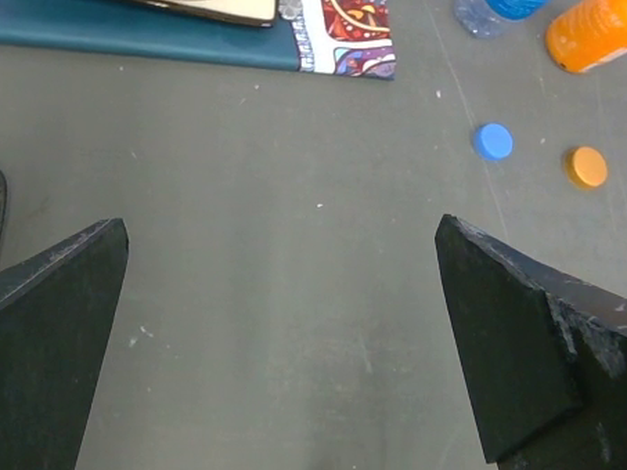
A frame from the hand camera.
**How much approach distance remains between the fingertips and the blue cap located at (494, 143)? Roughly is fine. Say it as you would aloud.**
twenty-four centimetres

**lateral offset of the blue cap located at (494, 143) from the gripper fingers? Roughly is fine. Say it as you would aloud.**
right by nineteen centimetres

